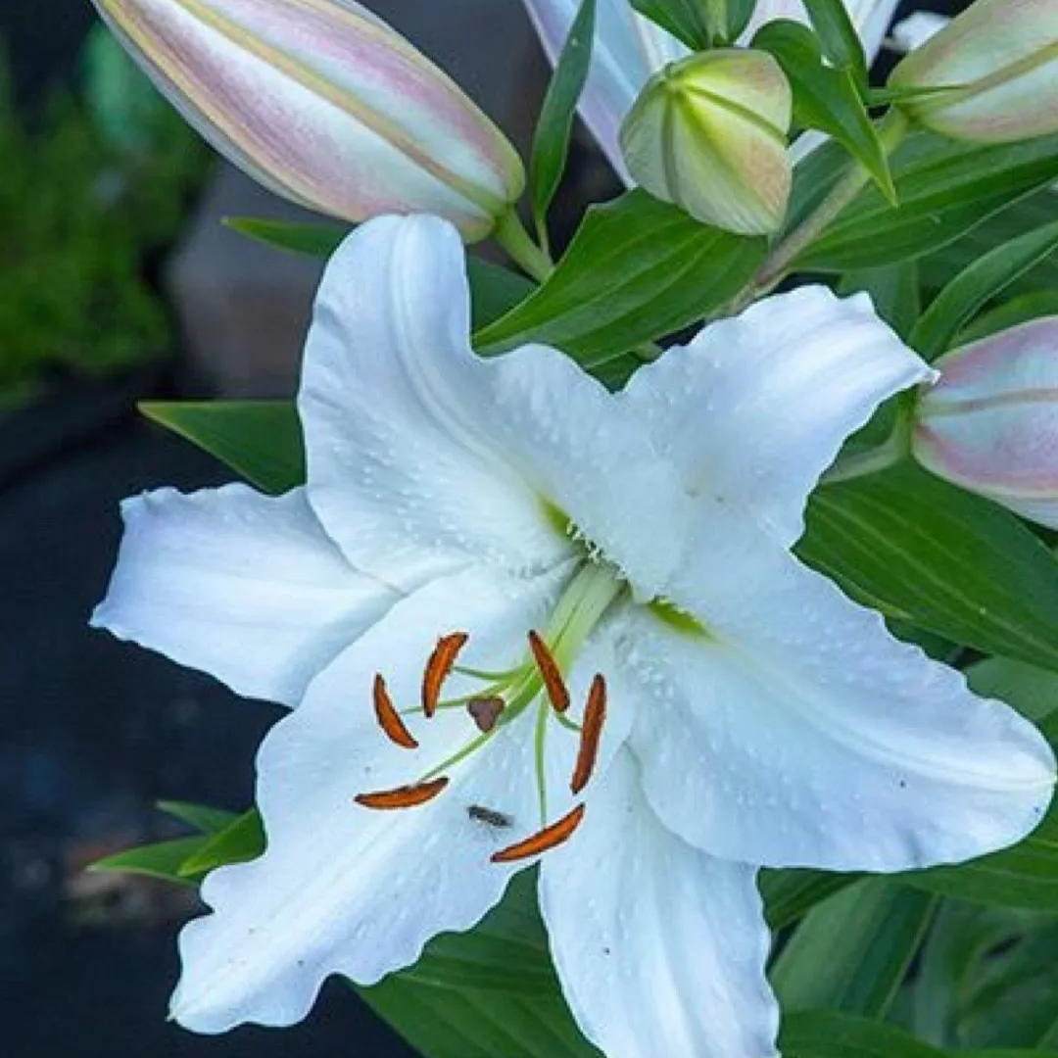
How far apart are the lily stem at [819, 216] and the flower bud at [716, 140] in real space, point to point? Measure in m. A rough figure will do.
0.08 m
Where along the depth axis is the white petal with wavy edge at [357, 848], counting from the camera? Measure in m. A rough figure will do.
0.74 m
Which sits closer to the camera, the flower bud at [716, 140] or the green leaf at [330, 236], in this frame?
the flower bud
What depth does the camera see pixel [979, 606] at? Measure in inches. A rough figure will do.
30 in
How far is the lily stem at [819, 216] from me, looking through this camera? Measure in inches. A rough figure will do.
30 in
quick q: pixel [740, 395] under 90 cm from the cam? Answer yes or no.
yes
